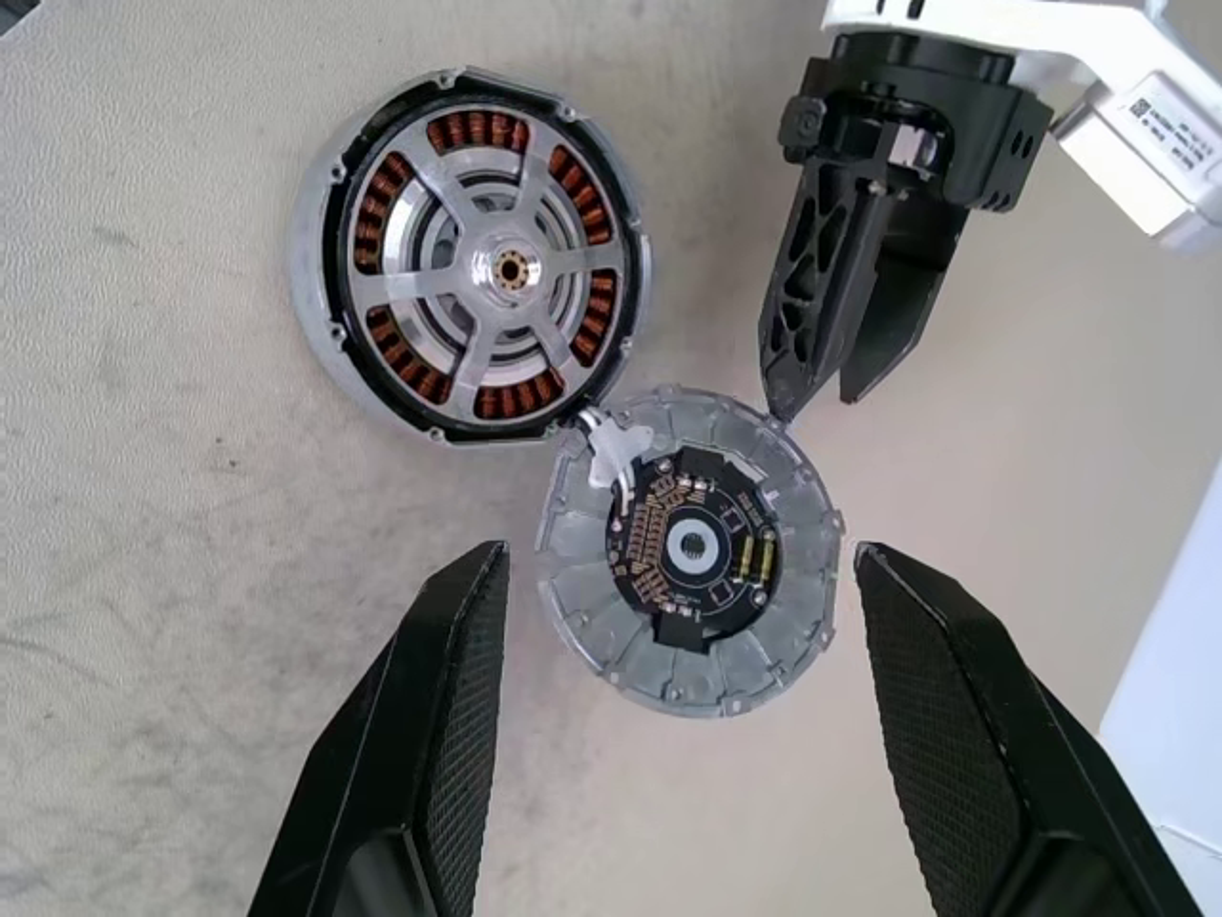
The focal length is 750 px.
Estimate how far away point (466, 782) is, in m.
0.078
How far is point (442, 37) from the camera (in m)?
0.211
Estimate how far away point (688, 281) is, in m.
0.276
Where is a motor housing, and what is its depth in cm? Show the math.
Location: (321, 287)
Edges: (297, 200), (641, 315)
Apparent size = √((641 − 297)² + (315 − 200)²) = 363 px
Physical size ≈ 9.2 cm
Distance from the camera = focal length × physical size ÷ apparent size = 750 × 9.2 ÷ 363 = 19.0 cm
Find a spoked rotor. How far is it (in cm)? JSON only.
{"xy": [487, 268], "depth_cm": 18.5}
